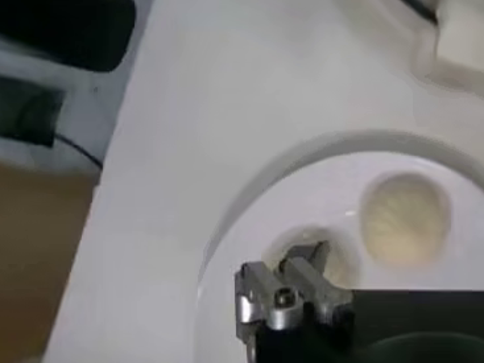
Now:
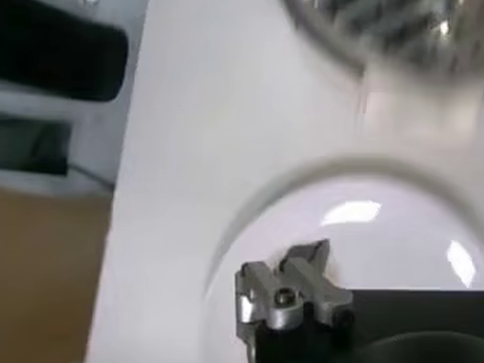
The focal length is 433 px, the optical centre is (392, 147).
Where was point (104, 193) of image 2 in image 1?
[91, 170]
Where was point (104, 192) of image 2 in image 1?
[92, 168]
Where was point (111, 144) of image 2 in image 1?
[104, 117]
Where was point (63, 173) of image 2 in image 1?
[49, 144]
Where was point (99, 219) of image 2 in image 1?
[82, 200]
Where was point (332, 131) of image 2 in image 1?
[358, 101]
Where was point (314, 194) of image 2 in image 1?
[332, 168]
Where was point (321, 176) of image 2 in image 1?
[340, 150]
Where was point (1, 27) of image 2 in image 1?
out of view
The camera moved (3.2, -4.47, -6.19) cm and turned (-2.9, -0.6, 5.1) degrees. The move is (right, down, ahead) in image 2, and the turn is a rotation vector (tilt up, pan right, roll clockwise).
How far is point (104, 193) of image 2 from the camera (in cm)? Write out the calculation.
Same point in image 1: (91, 170)
Lens distortion: small
Without the rotation = (91, 170) rotated by (2.9, 0.6, -5.1) degrees = (101, 174)
Parallax in y = 174 − 193 = -19 px
Pixels from centre = 174 − 147 = 27 px
Depth = (focal length × move down − pixels from centre × move ahead) / parallax = (433 × (-4.47) − 27 × (-6.19)) / (-19) = (-1935.51 − (-167.13)) / (-19) = -1768.38 / (-19) = 93.1 cm
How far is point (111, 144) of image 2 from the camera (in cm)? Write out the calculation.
Same point in image 1: (104, 117)
Lens distortion: small
Without the rotation = (104, 117) rotated by (2.9, 0.6, -5.1) degrees = (107, 121)
Parallax in y = 121 − 144 = -23 px
Pixels from centre = 121 − 147 = -26 px
Depth = (focal length × move down − pixels from centre × move ahead) / parallax = (433 × (-4.47) − (-26) × (-6.19)) / (-23) = (-1935.51 − 160.94) / (-23) = -2096.45 / (-23) = 91.1 cm
